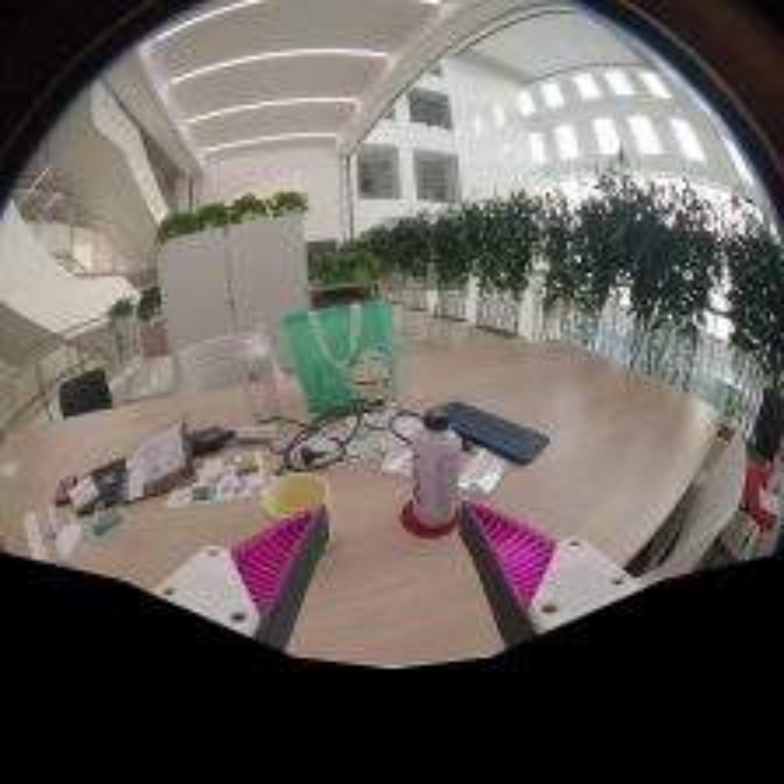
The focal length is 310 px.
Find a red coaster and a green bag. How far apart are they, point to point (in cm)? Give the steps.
Red coaster: at (407, 516), depth ≈ 43.3 cm
Green bag: at (344, 358), depth ≈ 73.2 cm
Offset in the image plane ≈ 30.0 cm
Depth offset = 73.2 - 43.3 = 29.9 cm
Straight-line distance = √(offset in the image plane² + depth offset²) = √(30.0² + 29.9²) = 42.4 cm
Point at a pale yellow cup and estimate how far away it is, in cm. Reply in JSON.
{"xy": [285, 495], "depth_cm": 39.6}
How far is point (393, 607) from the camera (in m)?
0.29
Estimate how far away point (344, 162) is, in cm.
576.7
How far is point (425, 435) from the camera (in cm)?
37.8
